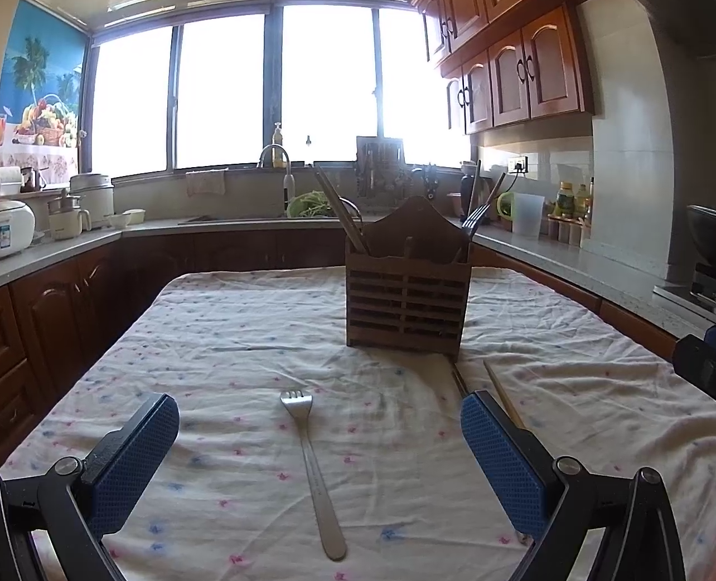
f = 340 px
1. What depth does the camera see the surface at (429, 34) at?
164.1 centimetres
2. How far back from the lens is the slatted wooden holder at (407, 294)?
39.5 centimetres
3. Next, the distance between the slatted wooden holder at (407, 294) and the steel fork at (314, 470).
22.8 centimetres
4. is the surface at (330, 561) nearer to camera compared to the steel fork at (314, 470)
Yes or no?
yes
